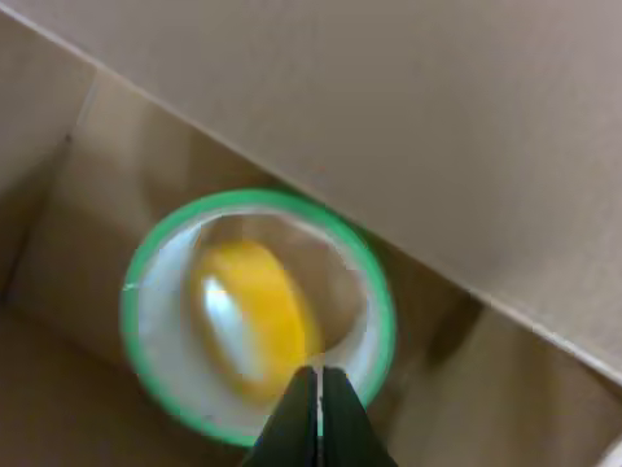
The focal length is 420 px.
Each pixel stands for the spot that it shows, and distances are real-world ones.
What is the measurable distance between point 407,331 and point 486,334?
35 millimetres

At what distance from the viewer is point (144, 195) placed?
189 mm

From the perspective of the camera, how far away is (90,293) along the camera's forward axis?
20.2cm

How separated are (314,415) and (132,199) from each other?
0.490 ft

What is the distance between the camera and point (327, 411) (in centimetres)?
7.1

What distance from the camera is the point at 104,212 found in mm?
193

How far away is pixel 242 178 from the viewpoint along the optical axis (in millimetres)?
184

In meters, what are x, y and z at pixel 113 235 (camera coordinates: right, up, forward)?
(-0.091, -0.001, 0.195)

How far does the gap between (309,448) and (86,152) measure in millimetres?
173

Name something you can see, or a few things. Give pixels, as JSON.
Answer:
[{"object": "blurred yellow roll", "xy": [250, 318]}]

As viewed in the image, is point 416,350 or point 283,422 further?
point 416,350

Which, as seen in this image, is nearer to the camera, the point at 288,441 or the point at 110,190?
the point at 288,441

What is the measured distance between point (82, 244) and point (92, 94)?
0.224 ft

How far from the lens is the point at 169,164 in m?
0.185

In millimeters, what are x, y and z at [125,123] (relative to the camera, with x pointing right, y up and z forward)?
(-80, 47, 183)

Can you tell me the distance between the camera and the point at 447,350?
189mm

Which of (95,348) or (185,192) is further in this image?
(95,348)

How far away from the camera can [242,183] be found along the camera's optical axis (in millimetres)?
184
